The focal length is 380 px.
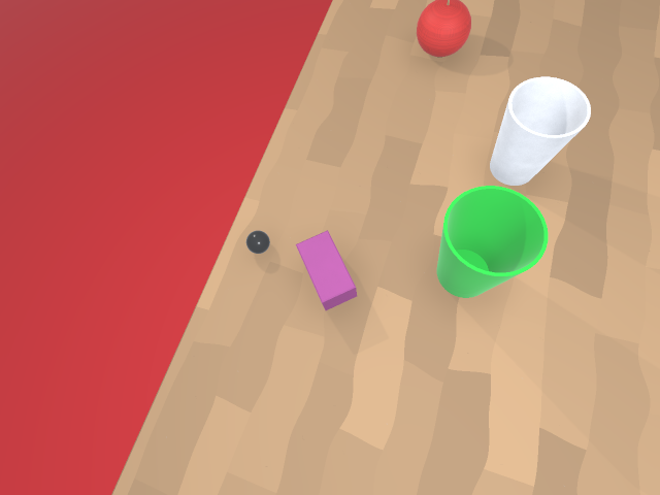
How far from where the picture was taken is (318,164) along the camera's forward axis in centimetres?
47.9

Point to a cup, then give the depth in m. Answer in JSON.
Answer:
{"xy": [541, 116], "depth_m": 0.405}

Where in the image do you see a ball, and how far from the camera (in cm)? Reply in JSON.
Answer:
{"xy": [258, 241], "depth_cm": 41.9}

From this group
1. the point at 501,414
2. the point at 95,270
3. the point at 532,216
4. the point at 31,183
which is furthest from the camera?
the point at 31,183

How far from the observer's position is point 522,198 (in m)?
0.31

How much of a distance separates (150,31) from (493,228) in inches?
78.93

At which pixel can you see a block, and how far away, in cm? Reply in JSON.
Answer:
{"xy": [327, 270], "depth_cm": 38.5}

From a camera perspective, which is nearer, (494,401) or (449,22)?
(494,401)

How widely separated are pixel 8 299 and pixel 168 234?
0.59 meters

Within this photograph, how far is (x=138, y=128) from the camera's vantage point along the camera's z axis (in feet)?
5.14

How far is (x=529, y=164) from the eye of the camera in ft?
1.29

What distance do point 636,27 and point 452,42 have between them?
261 millimetres

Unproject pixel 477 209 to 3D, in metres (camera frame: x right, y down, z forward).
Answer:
(0.135, -0.034, 0.348)

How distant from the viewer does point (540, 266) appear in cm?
40.3

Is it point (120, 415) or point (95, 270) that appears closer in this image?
point (120, 415)

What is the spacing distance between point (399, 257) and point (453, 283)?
7.6 centimetres

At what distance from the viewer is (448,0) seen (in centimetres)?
46.7

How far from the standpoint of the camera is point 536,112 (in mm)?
404

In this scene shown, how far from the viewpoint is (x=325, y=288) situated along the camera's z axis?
1.241ft

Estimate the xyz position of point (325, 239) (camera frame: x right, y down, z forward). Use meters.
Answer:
(-0.005, -0.008, 0.398)
